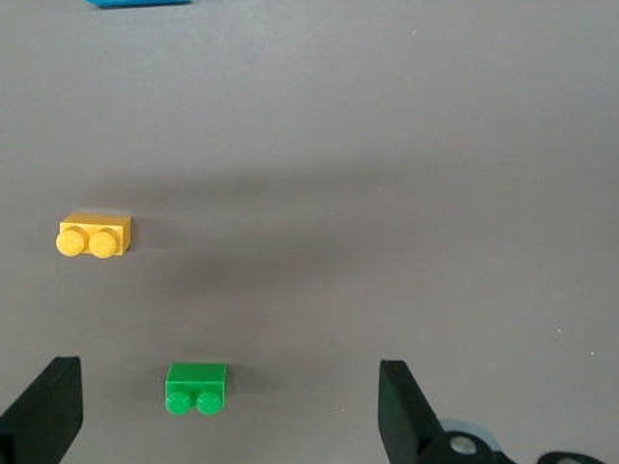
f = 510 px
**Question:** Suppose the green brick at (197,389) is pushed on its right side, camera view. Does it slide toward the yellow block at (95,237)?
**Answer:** yes

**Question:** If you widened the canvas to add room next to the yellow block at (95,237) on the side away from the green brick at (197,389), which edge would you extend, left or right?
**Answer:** left

